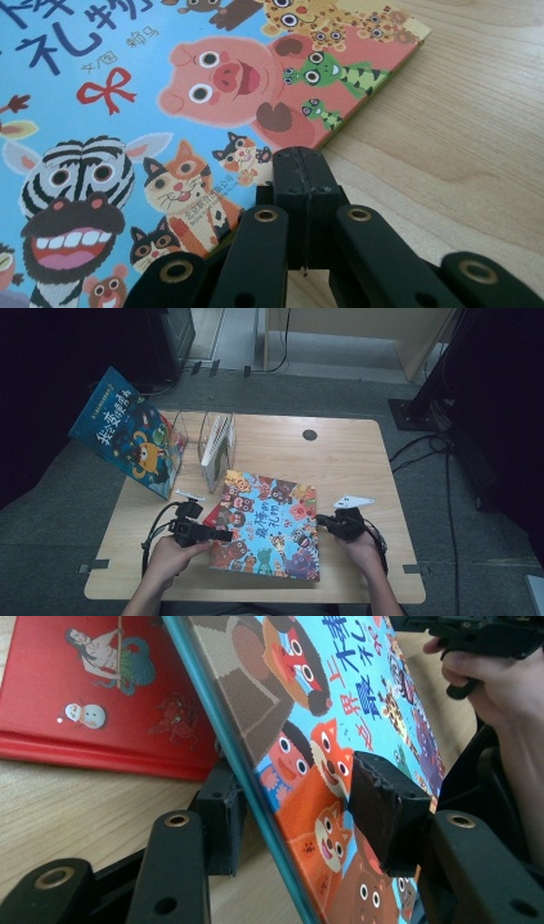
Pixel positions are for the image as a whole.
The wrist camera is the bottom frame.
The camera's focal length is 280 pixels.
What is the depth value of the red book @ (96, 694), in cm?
11.2cm
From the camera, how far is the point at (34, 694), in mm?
99mm
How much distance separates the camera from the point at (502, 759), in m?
0.330m
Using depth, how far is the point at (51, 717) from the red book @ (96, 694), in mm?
18mm
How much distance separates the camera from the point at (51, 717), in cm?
10.2cm
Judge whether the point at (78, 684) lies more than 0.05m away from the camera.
Yep
